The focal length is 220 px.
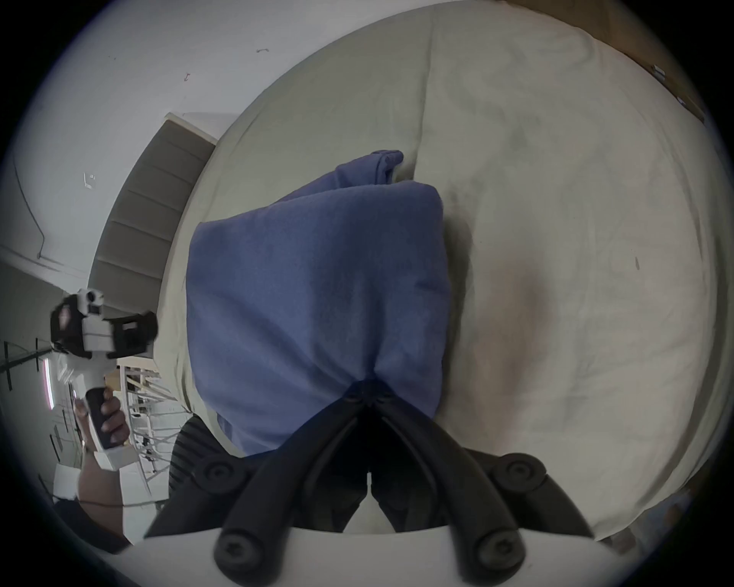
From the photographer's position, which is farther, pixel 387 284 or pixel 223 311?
pixel 223 311

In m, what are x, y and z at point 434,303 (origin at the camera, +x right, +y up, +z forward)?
(0.029, -0.004, 0.089)

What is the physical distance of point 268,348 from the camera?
10.6cm

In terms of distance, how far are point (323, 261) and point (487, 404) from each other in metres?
0.10

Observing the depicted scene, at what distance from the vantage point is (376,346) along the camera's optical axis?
3.66 inches

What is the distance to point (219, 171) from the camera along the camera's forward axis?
41.7 cm

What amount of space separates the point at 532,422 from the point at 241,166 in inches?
18.55

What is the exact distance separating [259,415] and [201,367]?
0.07 m

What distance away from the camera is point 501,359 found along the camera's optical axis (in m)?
0.08

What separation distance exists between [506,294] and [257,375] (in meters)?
0.14

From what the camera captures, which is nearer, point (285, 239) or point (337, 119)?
point (285, 239)

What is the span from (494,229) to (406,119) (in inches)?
4.57

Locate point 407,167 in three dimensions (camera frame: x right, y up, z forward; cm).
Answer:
(2.6, 8.0, 12.2)

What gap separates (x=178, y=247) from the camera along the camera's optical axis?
49.6 cm

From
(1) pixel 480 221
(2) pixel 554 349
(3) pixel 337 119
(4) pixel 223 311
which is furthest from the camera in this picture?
(3) pixel 337 119

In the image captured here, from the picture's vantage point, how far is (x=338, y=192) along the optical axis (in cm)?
9.4

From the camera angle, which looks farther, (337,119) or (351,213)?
(337,119)

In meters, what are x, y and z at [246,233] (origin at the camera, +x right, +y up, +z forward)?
(-0.070, 0.035, 0.111)

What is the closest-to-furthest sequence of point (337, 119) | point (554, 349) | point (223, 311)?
point (554, 349) < point (223, 311) < point (337, 119)

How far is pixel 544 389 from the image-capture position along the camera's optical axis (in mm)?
67

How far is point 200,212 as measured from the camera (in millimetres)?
403

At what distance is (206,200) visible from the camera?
15.78 inches

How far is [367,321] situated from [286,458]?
62 mm
